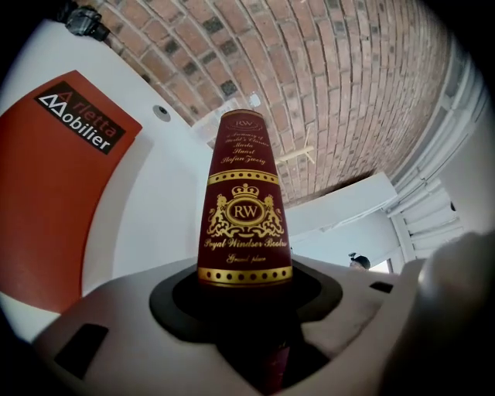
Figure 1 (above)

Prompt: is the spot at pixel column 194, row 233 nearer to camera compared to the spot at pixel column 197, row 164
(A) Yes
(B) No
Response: A

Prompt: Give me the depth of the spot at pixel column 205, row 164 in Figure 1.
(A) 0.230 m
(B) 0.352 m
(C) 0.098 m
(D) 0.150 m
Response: B

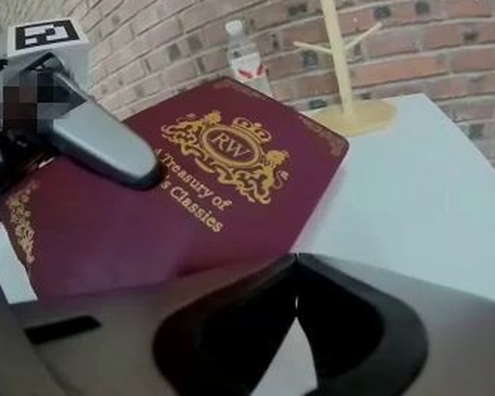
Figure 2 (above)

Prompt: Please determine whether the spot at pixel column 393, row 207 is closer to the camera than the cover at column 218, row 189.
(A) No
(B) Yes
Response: A

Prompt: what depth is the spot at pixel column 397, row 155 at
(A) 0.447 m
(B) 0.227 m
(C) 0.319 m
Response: B

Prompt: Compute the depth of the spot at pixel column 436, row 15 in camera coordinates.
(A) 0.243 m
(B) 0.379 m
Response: A

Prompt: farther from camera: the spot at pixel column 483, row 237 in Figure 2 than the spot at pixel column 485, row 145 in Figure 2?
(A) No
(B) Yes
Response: A

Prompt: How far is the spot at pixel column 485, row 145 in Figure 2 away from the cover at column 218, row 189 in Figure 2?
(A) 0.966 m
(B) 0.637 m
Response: B

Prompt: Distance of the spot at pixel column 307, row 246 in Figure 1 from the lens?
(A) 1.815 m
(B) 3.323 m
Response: A

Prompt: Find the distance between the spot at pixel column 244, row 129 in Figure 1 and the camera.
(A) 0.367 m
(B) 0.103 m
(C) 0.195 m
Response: B

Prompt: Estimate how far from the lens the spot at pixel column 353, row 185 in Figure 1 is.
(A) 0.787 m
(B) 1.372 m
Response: A

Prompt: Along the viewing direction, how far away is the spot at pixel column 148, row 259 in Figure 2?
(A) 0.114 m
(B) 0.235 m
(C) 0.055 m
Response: A

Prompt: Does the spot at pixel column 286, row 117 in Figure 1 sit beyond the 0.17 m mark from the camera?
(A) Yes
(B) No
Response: A

